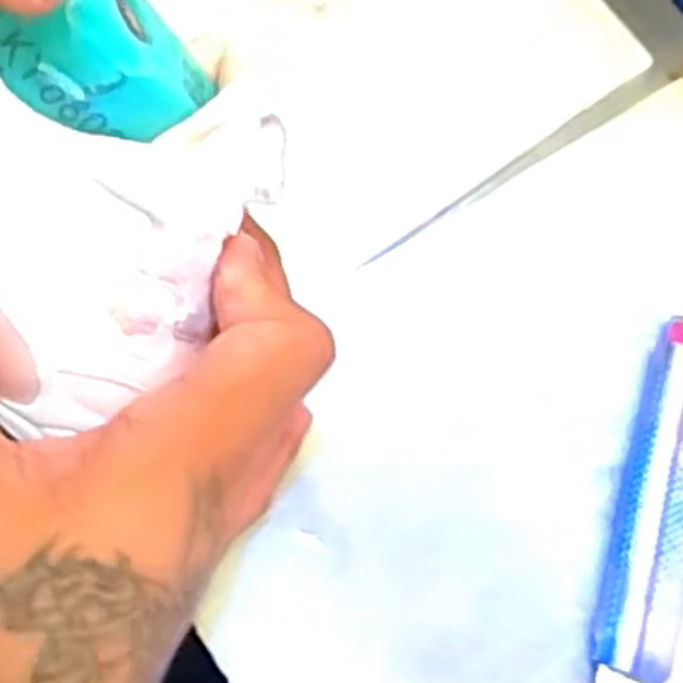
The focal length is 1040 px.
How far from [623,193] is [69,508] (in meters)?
0.26

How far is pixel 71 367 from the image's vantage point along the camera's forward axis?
10.77 inches

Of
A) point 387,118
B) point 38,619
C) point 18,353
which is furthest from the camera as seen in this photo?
point 387,118

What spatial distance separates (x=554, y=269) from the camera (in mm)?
393

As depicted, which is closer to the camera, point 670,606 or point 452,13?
point 670,606

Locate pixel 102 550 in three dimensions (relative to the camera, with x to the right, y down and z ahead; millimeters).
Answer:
(-54, 47, 231)

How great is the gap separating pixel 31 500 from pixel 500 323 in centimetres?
20.6

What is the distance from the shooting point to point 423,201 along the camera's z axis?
1.340 feet

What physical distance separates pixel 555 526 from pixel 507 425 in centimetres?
4.0

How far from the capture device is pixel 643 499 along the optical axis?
35.0 centimetres

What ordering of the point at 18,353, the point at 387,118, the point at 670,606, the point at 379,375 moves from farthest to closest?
the point at 387,118, the point at 379,375, the point at 670,606, the point at 18,353

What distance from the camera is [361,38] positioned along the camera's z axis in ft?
1.42

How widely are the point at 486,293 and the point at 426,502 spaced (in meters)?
0.08

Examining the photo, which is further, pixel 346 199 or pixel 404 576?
pixel 346 199

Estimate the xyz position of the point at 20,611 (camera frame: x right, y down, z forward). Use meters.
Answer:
(-0.071, 0.060, 0.226)

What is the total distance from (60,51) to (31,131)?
1.9cm

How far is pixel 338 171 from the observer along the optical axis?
0.41 metres

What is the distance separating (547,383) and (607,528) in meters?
0.06

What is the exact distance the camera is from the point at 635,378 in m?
0.38

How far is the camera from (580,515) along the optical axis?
36.1 centimetres

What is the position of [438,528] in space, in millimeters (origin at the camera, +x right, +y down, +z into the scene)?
(34, 65, 360)

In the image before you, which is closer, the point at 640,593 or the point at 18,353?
the point at 18,353

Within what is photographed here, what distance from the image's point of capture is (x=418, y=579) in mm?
355
